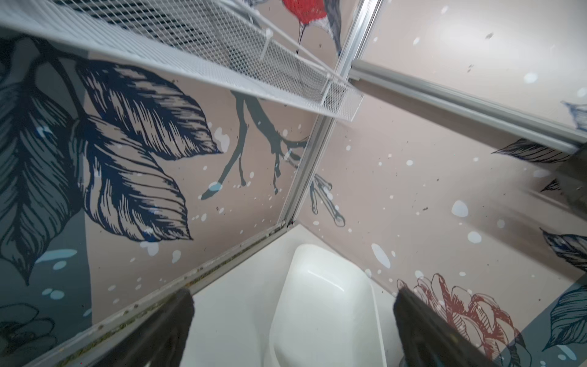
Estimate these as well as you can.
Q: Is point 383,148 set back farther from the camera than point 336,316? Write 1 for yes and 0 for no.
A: 1
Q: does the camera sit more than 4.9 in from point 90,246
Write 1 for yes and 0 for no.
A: 1
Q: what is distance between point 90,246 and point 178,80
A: 8.2 in
